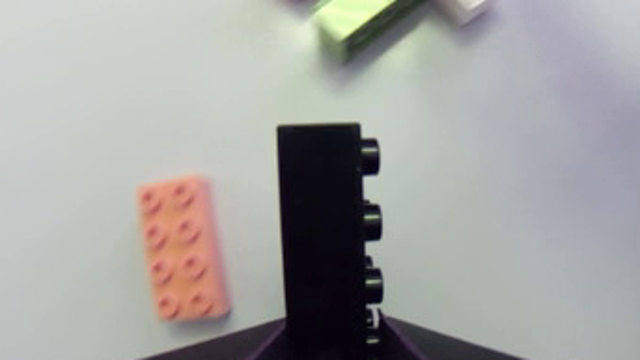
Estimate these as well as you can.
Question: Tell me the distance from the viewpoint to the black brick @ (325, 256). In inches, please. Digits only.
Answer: 4.5

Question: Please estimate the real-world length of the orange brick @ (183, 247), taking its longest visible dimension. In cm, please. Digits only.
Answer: 6.2

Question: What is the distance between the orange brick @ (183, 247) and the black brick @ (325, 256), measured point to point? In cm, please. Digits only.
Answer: 8.9

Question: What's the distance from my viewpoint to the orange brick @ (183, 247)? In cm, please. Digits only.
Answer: 17.6

